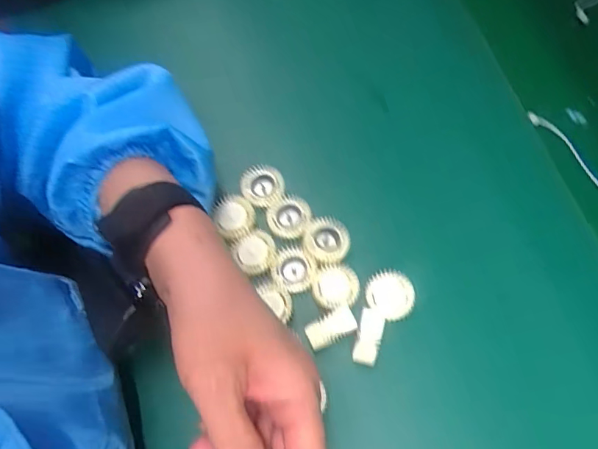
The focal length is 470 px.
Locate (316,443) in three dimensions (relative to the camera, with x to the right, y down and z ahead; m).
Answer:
(0.008, 0.103, 0.220)

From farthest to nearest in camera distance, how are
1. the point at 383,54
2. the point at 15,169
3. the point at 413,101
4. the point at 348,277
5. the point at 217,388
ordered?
the point at 413,101 > the point at 383,54 > the point at 348,277 > the point at 15,169 > the point at 217,388

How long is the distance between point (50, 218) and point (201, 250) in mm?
118

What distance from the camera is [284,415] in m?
0.218

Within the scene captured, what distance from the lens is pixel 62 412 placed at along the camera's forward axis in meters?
0.216

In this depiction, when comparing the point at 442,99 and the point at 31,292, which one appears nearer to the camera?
the point at 31,292

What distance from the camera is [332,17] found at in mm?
648

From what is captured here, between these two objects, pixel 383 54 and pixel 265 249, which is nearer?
pixel 265 249

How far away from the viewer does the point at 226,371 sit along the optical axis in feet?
0.687

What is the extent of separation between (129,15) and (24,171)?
357 millimetres

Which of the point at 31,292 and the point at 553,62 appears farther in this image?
the point at 553,62

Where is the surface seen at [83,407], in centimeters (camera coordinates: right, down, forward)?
(-10.5, 8.9, 22.8)

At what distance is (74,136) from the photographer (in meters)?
0.271

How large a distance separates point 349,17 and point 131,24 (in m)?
0.288

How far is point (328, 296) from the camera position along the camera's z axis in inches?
12.51

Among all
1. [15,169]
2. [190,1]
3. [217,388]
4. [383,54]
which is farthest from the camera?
[383,54]

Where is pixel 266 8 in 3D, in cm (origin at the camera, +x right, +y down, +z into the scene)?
(-4.2, -28.3, 61.3)

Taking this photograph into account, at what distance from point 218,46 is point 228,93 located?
0.323ft

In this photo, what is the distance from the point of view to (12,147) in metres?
0.269

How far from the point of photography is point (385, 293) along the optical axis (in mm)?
316

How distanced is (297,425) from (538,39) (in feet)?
2.783

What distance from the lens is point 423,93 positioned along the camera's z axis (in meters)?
0.788

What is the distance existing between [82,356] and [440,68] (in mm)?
675
